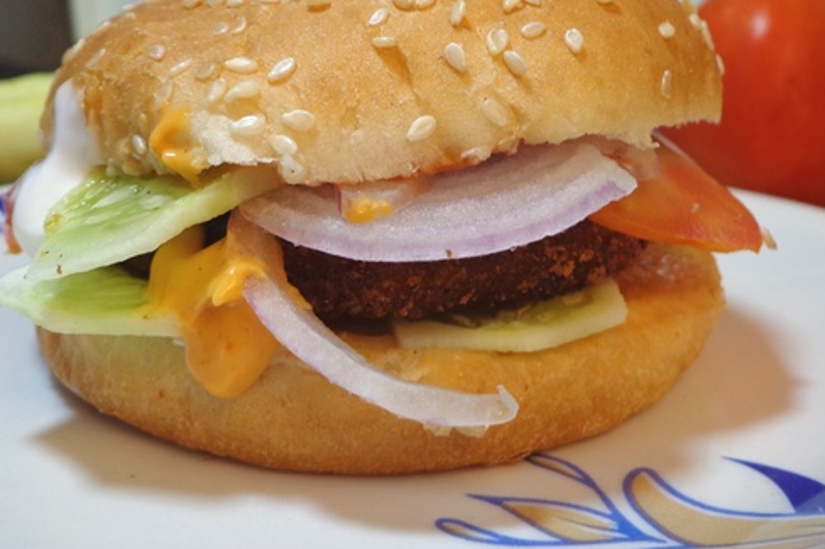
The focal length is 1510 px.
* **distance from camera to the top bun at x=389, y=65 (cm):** 21.1
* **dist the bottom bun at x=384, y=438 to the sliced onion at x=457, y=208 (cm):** 3.5
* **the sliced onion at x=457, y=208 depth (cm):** 21.3
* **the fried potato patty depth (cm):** 22.3
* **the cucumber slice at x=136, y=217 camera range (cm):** 21.4
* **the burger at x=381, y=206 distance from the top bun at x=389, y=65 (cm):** 2.0
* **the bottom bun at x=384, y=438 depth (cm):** 21.7
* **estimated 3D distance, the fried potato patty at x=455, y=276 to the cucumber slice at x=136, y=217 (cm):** 4.7
